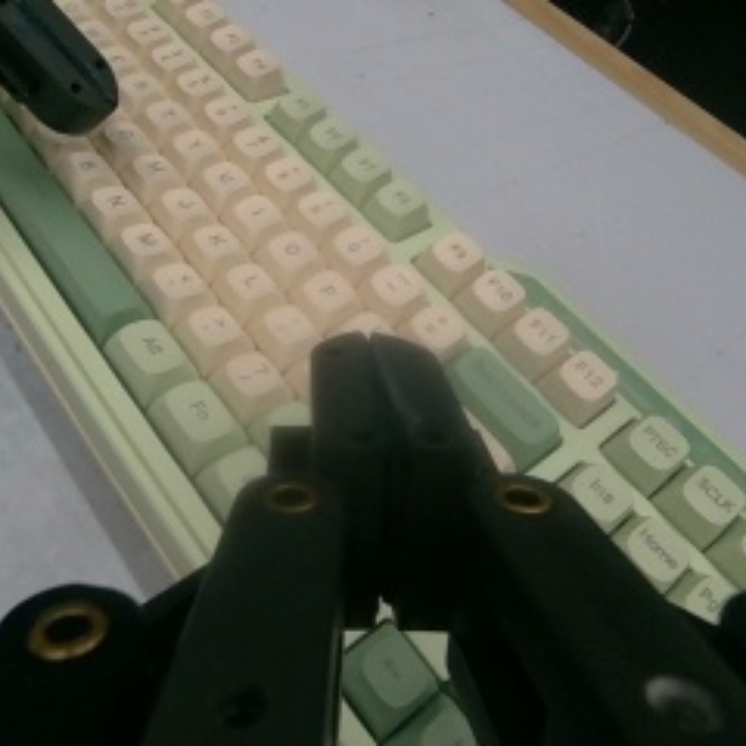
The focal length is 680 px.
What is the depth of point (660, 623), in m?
0.056
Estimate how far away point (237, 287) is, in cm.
19.9
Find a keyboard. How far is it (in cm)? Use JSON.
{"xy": [191, 240], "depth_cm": 20.7}
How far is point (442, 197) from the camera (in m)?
0.304
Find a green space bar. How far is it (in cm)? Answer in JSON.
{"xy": [107, 303], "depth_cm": 18.7}
